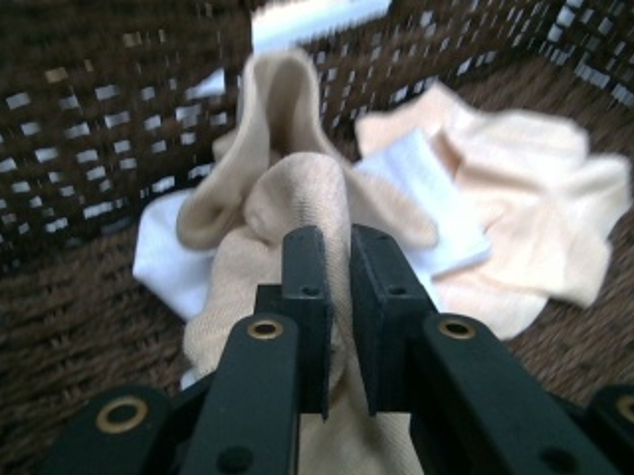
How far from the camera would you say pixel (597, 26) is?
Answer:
27.2 centimetres
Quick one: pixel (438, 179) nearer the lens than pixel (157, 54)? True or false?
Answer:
False
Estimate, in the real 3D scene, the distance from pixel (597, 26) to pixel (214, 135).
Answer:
24.6 centimetres
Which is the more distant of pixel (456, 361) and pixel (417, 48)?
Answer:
Pixel (417, 48)
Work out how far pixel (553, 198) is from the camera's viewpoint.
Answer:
20.7 centimetres
